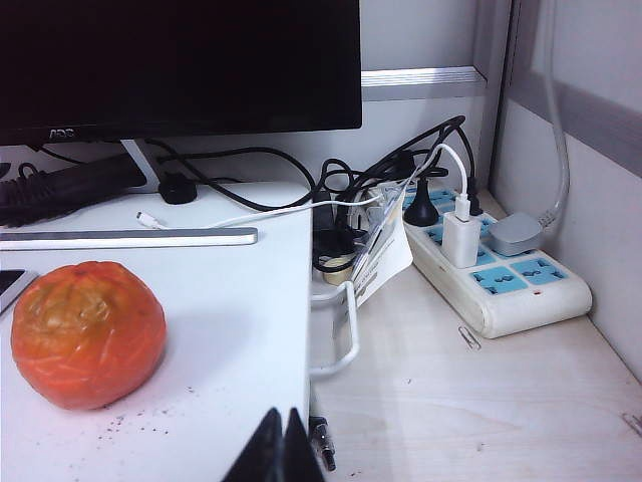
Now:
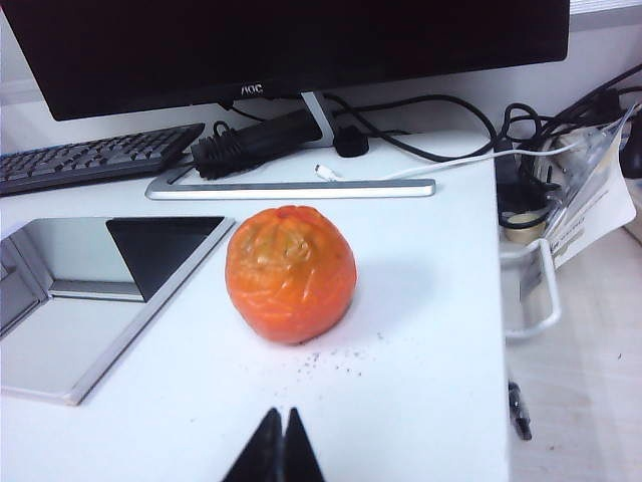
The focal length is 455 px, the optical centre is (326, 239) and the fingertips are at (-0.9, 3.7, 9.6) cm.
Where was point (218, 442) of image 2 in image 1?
out of view
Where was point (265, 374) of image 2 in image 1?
[60, 446]
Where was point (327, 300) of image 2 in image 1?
[130, 360]
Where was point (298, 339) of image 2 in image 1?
[100, 403]
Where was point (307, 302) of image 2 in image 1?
[106, 365]
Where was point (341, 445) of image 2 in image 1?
out of view
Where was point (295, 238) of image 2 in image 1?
[92, 297]
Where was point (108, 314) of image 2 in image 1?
out of view
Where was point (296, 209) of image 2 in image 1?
[97, 265]
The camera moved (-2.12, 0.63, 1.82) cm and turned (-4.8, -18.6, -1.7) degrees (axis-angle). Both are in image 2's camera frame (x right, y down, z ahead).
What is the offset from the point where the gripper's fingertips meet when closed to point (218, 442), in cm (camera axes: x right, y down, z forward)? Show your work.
Same point in image 1: out of view, so can't triangulate
Depth ≈ 21.4 cm
Right of the camera = (x − centre x) × depth ÷ focal length = (218 − 326) × 21.4 ÷ 455 = -5.1 cm
Down from the camera = (y − centre y) × depth ÷ focal length = (442 − 239) × 21.4 ÷ 455 = 9.5 cm
From the fingertips = (right, down, depth) − fingertips = (-5.1, 9.5, 21.4) − (-0.9, 3.7, 9.6) = (-4.2, 5.8, 11.8) cm
Between the fingers? no
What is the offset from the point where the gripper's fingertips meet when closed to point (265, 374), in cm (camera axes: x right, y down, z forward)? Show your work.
Same point in image 1: (60, 446)
Lens distortion: small
With the camera's turn undone = (60, 446) rotated by (4.8, 18.6, 1.7) degrees = (232, 376)
Parallax in x = 232 − 265 = -33 px
Pixels from centre = 232 − 326 = -94 px
Depth = (focal length × move right − pixels from centre × move ahead) ÷ parallax = (455 × (-2.12) − (-94) × 1.82) ÷ (-33) = (-964.6 − (-171.08)) ÷ (-33) = -793.52 ÷ (-33) = 24.0 cm
Right of the camera = (x − centre x) × depth ÷ focal length = (265 − 326) × 24.0 ÷ 455 = -3.2 cm
Down from the camera = (y − centre y) × depth ÷ focal length = (374 − 239) × 24.0 ÷ 455 = 7.1 cm
From the fingertips = (right, down, depth) − fingertips = (-3.2, 7.1, 24.0) − (-0.9, 3.7, 9.6) = (-2.3, 3.4, 14.4) cm
Between the fingers? no
